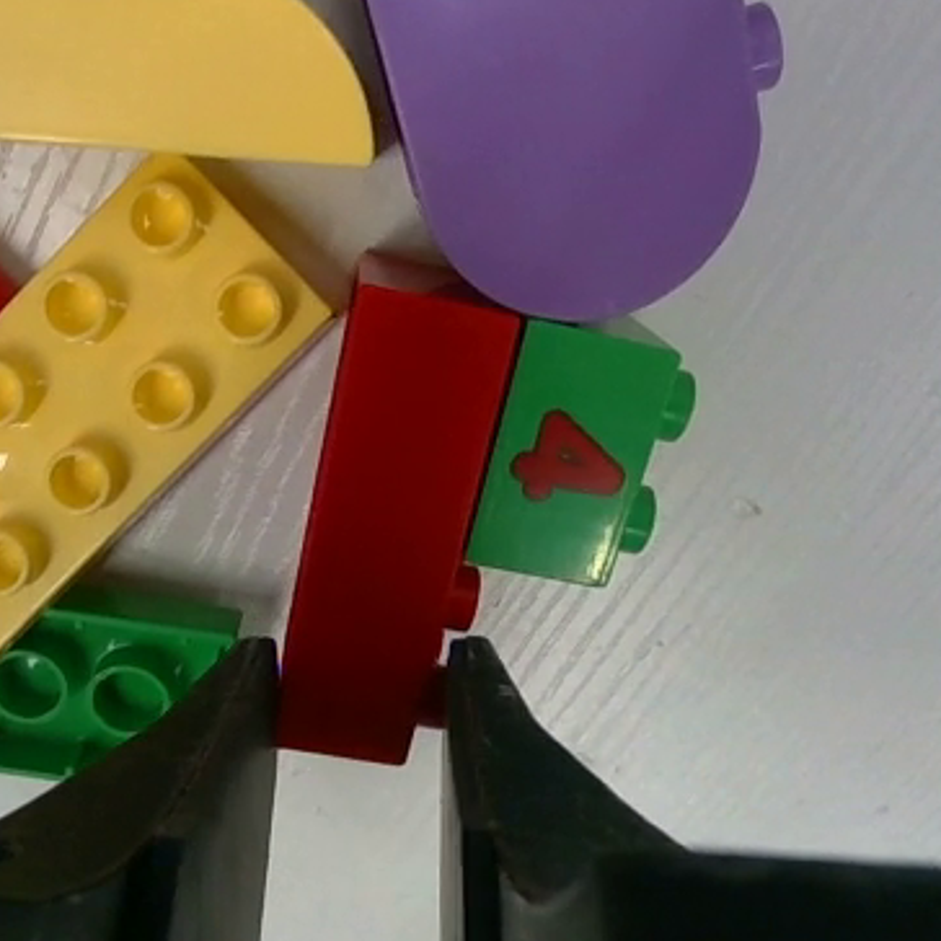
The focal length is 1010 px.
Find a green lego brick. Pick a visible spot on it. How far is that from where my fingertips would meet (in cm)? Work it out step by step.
Where the fingertips would meet: pixel (349, 666), depth ≈ 14.9 cm
Green lego brick: pixel (606, 391), depth ≈ 11.9 cm
Forward = object depth - fingertip depth = 11.9 - 14.9 = -3.0 cm
Right of the fingertips ≈ 3.1 cm
Down from the fingertips ≈ -3.6 cm
Total distance = √(forward² + right² + down²) = √((-3.0)² + 3.1² + (-3.6)²) = 5.6 cm
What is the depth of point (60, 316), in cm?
13.2
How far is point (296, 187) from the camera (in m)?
0.139
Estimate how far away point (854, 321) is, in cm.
14.7
